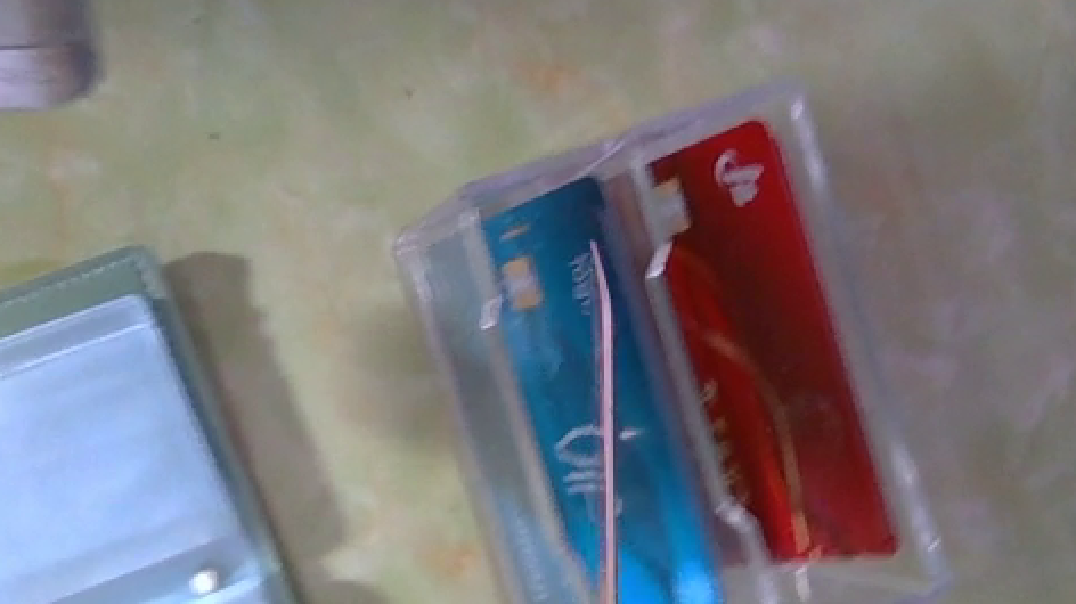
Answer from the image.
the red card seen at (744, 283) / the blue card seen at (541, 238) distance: 4.4 centimetres
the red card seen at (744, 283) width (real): 2.8 centimetres
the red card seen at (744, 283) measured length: 8.4 centimetres
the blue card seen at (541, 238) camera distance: 18.7 centimetres
